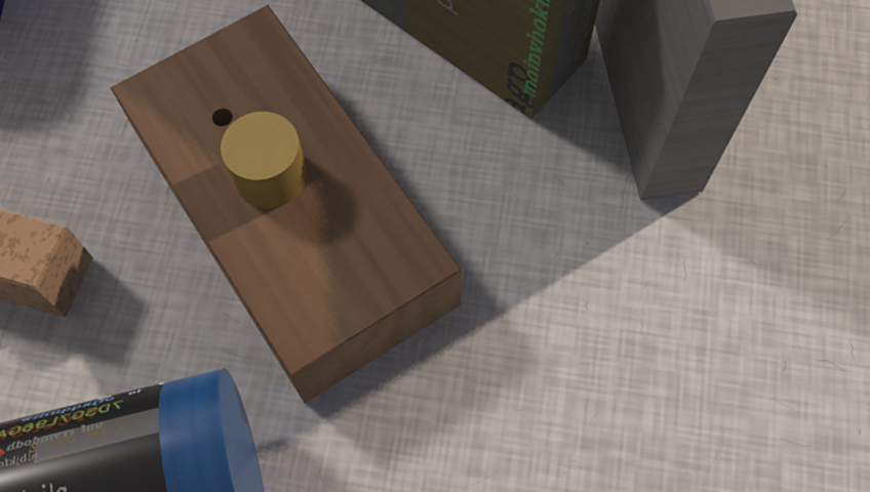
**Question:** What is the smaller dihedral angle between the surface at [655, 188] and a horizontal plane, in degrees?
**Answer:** 90

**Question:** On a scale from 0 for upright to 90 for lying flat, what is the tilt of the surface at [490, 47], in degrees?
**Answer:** 0

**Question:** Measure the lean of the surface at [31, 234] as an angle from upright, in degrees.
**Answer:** 90

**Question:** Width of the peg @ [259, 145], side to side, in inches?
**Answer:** 0.9

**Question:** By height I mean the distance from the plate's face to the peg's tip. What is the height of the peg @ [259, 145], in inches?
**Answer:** 0.7

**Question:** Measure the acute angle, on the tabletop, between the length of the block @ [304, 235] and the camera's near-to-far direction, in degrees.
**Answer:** 32

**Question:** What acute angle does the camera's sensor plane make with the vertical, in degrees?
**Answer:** 67

